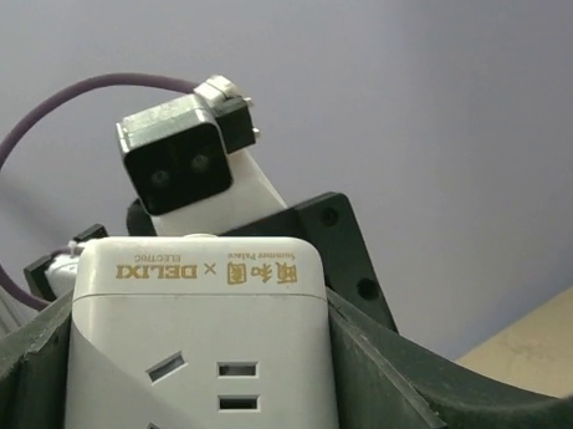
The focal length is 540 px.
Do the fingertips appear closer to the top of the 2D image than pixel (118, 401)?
yes
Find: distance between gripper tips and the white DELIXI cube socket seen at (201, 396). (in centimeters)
4.4
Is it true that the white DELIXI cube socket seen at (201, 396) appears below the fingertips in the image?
yes
